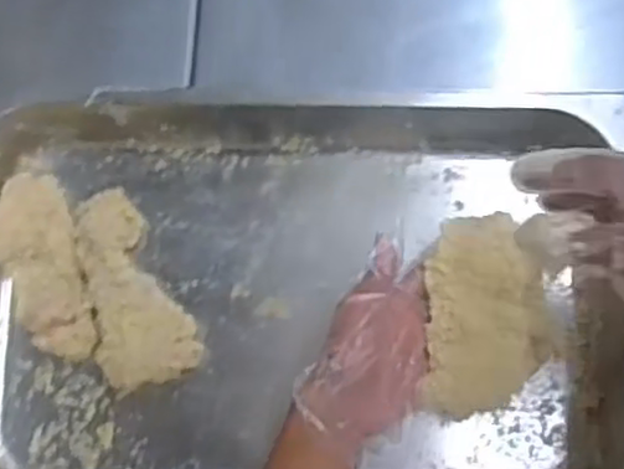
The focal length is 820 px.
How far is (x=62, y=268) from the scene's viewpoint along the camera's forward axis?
2.173ft

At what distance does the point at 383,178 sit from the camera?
662 millimetres

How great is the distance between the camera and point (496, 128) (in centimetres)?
70.9

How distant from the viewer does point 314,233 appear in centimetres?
66.6

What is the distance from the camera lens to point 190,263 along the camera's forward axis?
0.673 meters

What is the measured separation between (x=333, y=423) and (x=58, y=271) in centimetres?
27.0

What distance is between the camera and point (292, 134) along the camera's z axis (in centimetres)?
68.0

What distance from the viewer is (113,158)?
0.686m

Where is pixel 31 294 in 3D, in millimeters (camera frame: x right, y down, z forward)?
(-216, 47, 652)

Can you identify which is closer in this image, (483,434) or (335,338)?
(335,338)

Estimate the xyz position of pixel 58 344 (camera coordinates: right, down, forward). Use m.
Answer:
(-0.191, 0.083, 0.636)

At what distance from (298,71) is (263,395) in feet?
0.892

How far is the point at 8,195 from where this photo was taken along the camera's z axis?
2.211ft

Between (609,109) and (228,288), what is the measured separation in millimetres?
326

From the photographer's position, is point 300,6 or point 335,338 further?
point 300,6

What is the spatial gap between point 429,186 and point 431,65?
0.374 ft

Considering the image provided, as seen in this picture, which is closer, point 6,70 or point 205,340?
point 205,340

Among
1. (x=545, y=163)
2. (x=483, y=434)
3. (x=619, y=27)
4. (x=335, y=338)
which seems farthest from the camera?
(x=619, y=27)

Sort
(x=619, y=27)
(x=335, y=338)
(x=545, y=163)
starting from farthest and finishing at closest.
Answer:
(x=619, y=27) > (x=335, y=338) > (x=545, y=163)

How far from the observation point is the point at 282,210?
67.3 cm

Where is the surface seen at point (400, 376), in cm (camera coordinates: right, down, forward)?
(6.2, 9.9, 56.9)

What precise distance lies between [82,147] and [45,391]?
199 millimetres

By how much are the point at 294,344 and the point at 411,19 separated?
293 mm
